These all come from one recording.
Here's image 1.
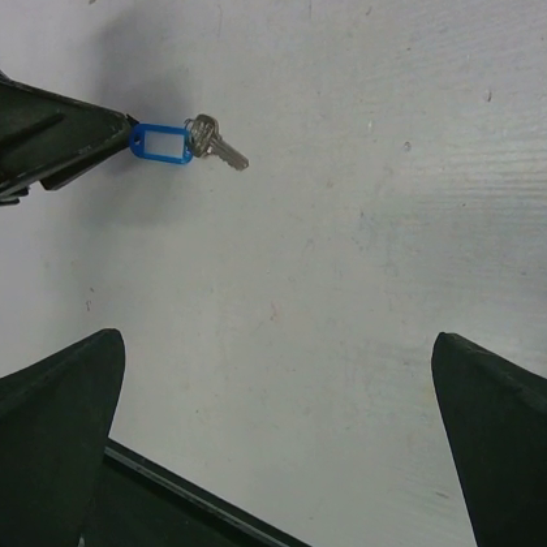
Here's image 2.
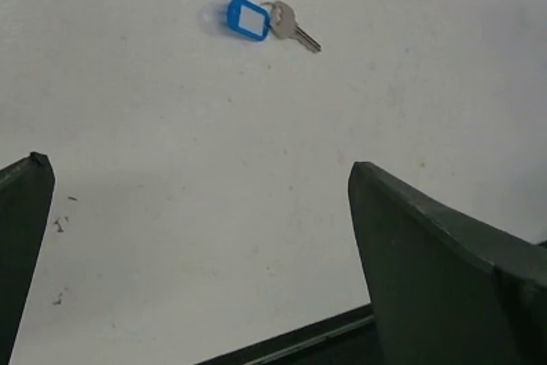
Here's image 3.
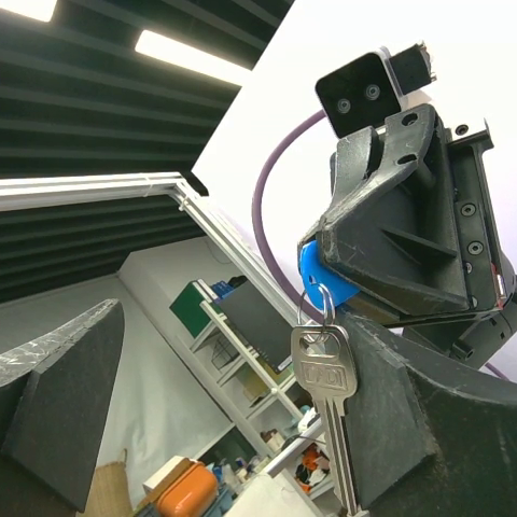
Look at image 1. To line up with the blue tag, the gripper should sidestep left.
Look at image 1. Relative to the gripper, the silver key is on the left.
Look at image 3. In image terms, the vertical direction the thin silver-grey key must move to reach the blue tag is up.
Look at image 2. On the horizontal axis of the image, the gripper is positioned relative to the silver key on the left.
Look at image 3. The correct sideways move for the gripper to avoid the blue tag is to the left.
